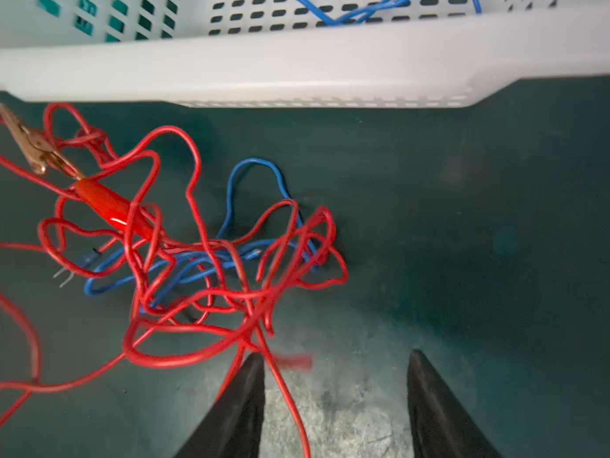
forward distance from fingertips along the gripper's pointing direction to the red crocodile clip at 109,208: 7.5 cm.
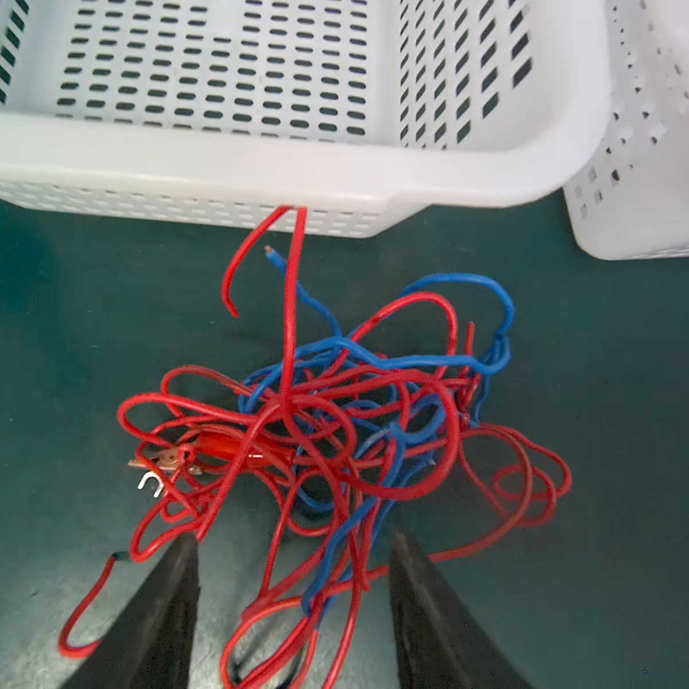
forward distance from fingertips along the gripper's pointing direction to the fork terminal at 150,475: 7.0 cm.
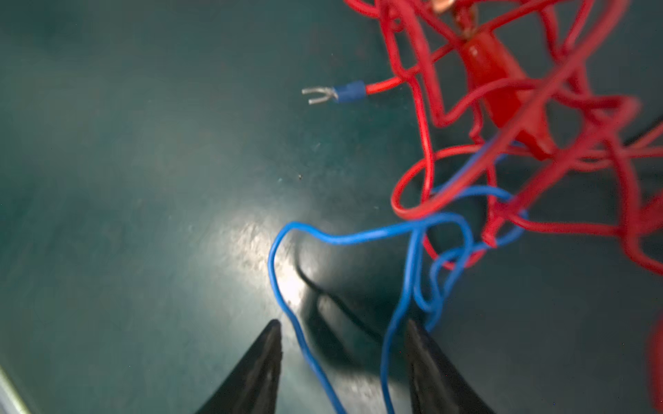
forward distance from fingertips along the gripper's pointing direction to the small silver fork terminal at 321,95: 6.1 cm.
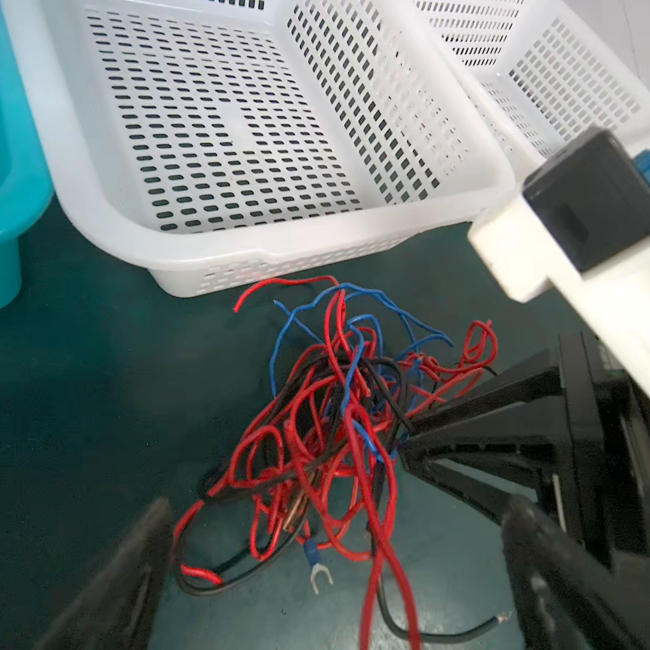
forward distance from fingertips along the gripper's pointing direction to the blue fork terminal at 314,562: 6.1 cm.
